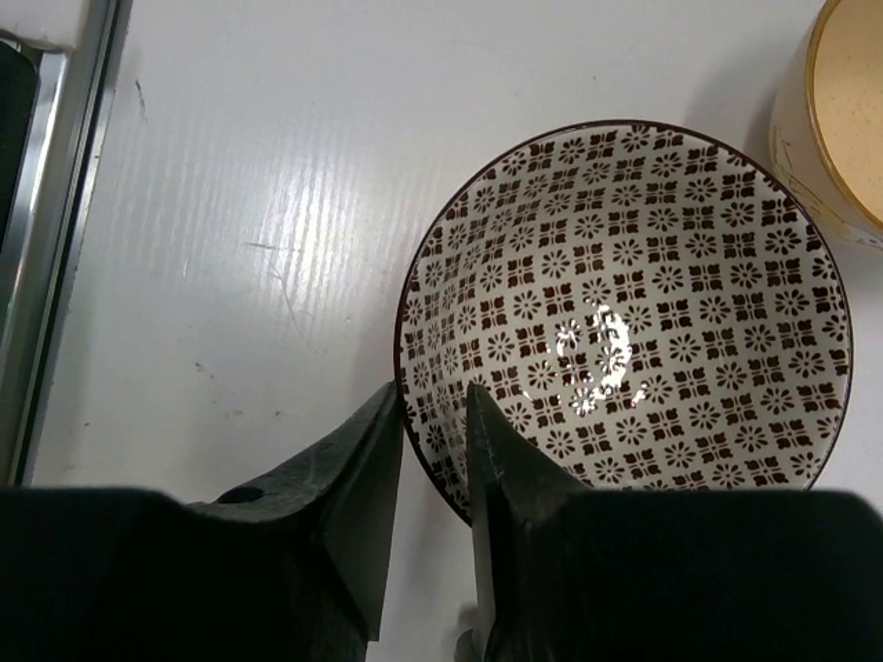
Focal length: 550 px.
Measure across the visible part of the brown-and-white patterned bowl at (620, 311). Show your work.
Physical size ≈ 13.1 cm
Edges: (393, 333), (845, 291)
Size in the image = √((845 − 393)² + (333 − 291)²) = 454 px
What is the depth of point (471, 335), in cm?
18.2
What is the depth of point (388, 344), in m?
0.219
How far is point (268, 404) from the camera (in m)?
0.216
